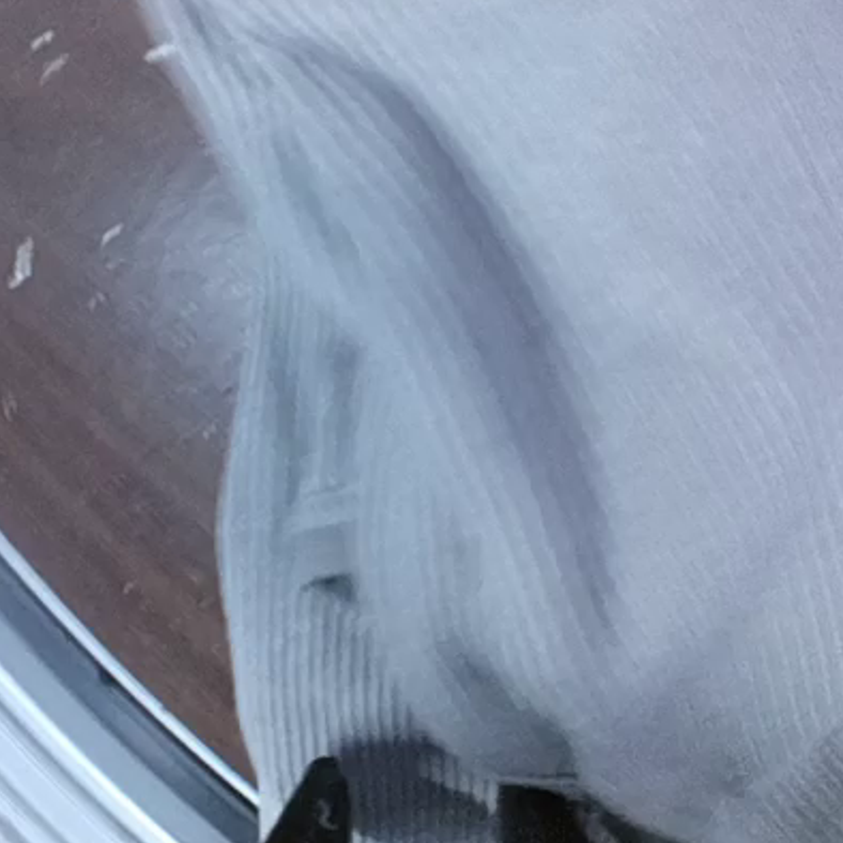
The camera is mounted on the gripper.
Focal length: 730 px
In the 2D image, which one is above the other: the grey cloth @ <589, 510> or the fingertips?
the grey cloth @ <589, 510>
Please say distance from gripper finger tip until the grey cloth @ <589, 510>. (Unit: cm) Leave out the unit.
5.1
